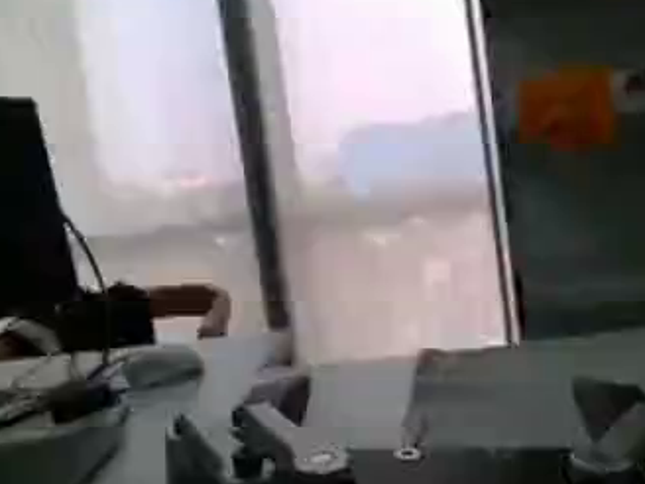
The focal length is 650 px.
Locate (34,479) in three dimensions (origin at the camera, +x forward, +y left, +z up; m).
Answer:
(0.590, 0.243, -0.203)

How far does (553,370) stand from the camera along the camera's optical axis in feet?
2.098

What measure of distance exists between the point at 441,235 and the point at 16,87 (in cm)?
140.7

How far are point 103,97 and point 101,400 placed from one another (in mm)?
1521

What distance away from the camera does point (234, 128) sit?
6.565 ft

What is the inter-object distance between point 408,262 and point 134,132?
3.069 ft

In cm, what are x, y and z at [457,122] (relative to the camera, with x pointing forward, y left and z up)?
(180.5, -38.4, 33.7)

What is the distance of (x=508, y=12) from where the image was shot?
1.563m

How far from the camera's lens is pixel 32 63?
2.127 m

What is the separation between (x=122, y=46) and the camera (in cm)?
205.4

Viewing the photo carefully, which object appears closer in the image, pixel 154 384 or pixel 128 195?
pixel 154 384

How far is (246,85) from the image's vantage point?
1.960 m

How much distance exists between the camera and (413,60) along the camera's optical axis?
181.7 cm

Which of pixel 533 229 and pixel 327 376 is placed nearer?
pixel 327 376

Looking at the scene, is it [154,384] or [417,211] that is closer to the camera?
[154,384]

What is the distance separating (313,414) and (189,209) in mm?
1504

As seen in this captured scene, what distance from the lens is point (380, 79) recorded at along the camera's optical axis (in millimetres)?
1852

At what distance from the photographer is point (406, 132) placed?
185.0 centimetres

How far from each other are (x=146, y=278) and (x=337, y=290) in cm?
62.0

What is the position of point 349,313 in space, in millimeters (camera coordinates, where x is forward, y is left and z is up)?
(1970, -86, -216)

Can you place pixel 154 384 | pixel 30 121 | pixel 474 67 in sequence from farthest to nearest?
pixel 474 67, pixel 30 121, pixel 154 384

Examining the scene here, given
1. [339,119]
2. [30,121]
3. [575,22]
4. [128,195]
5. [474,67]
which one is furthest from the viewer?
[128,195]

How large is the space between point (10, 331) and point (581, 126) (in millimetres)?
1438
